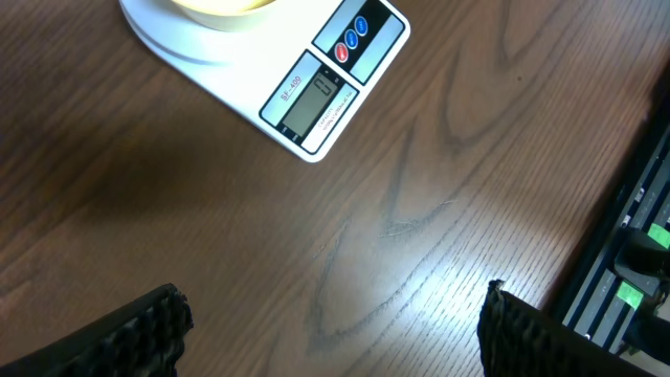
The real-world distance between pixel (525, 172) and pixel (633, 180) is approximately 10.4 cm.
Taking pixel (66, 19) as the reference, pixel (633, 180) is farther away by 4.8 cm.
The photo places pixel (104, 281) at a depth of 26.4 cm.
